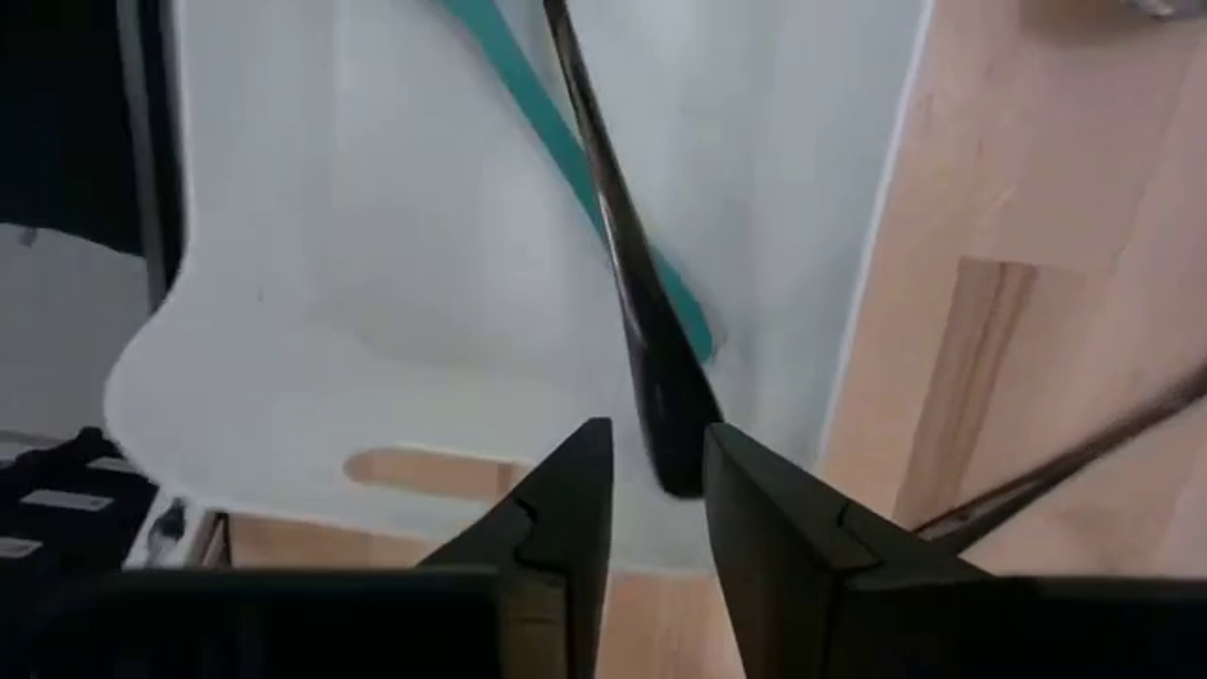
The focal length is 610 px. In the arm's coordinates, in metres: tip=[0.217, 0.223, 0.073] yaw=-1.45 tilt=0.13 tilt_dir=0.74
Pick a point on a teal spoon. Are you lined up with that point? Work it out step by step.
Teal spoon: pixel (517, 78)
Where the gripper would land: (661, 337)
Gap right in the picture ≈ -0.041 m
Gap up in the picture ≈ 0.074 m
Picture right, in the arm's axes = (cos(yaw), sin(yaw)) = (cos(-1.45), sin(-1.45)) = (0.121, -0.993)
Picture up, in the arm's axes = (-sin(yaw), cos(yaw)) = (0.993, 0.121)
Move = gap right × picture right + gap up × picture up = -0.041 × (0.121, -0.993) + 0.074 × (0.993, 0.121) = (0.069, 0.050) m
Goal = tip + move = (0.217, 0.223) + (0.069, 0.050) = (0.286, 0.273) m
Distance to move = √(0.069² + 0.050²) = 0.085 m
Lined up (within 0.02 m)? 0.085 ≥ 0.02, so no
